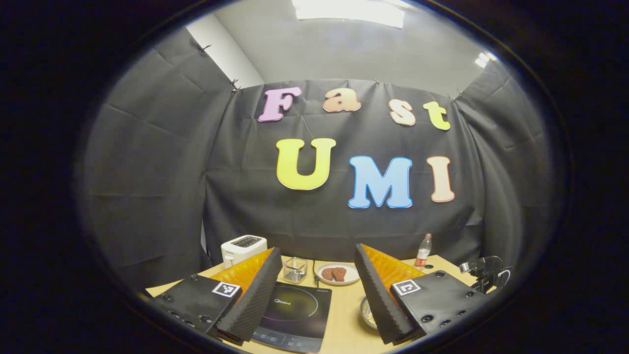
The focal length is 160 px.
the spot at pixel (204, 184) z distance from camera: 35 in
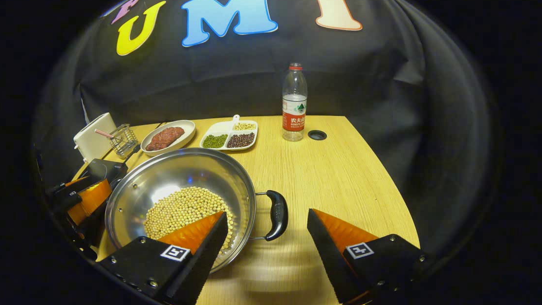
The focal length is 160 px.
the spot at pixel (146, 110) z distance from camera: 21 in
